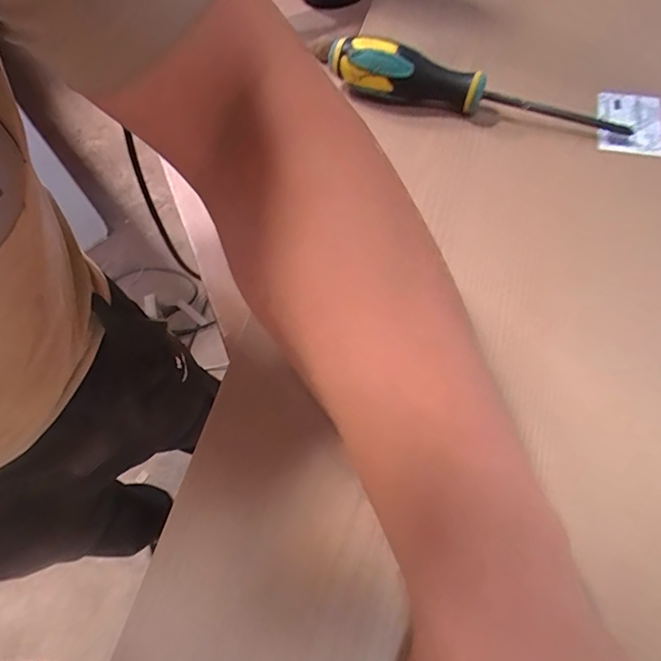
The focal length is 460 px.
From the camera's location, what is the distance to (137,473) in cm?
111.3

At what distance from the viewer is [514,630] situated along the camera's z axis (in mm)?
132

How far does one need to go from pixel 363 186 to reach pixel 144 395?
467 millimetres

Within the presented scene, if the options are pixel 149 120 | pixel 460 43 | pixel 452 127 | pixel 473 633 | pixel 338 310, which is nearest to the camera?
pixel 473 633

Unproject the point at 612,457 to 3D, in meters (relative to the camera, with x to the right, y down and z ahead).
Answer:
(0.119, 0.053, 0.193)

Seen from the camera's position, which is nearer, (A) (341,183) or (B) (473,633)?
(B) (473,633)

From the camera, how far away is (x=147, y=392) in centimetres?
55.8

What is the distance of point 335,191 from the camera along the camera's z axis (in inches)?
6.81

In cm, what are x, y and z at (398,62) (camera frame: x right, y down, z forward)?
(4.6, -18.2, 31.0)

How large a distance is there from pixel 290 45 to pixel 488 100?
18.9 cm

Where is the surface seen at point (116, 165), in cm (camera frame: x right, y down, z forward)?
(-72.0, -55.7, 154.1)

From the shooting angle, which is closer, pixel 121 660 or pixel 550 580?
pixel 550 580

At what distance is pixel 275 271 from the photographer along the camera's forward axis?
178 millimetres

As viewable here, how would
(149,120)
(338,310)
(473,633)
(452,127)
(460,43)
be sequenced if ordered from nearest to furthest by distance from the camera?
(473,633) < (338,310) < (149,120) < (452,127) < (460,43)

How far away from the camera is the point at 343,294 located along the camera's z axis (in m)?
0.169

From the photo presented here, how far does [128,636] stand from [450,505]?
0.476 feet

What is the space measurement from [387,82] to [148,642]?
1.130 feet

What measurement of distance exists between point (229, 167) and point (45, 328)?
0.207 m

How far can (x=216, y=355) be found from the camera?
1277mm

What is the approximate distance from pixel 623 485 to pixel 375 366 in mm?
119

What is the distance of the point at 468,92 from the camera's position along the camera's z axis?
1.017 feet

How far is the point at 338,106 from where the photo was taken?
183 mm
